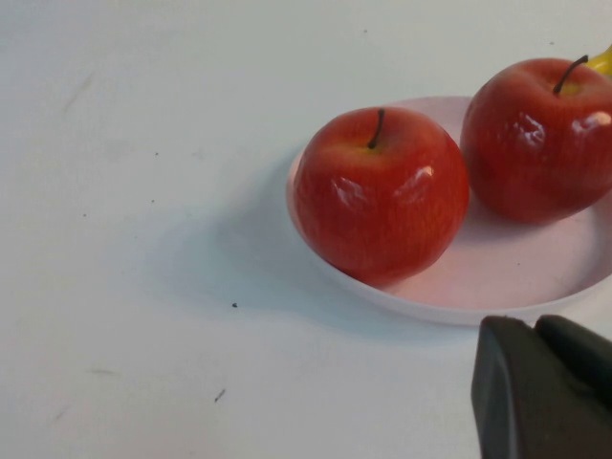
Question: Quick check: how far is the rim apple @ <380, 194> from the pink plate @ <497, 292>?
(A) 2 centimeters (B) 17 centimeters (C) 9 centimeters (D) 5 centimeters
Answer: C

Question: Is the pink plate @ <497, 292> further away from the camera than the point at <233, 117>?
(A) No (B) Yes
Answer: A

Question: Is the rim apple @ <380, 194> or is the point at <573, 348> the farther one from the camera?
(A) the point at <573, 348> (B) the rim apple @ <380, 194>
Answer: B

